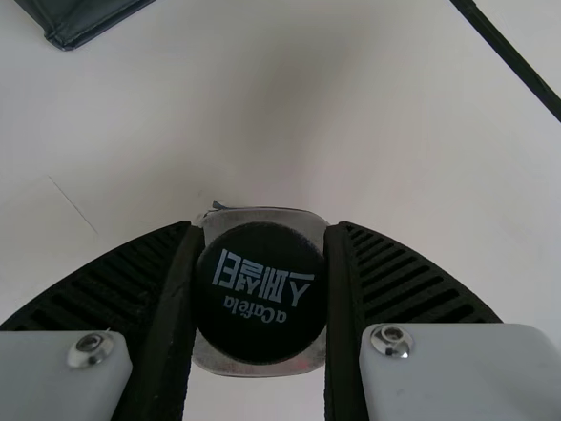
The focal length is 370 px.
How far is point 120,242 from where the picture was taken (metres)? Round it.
0.25 m.
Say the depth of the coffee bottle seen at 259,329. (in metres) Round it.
0.10 m.
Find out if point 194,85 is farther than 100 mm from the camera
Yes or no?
Yes.
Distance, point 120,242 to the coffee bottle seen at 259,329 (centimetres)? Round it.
18 cm.
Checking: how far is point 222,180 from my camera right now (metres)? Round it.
0.27 m.
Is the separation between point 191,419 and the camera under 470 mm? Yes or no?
Yes.
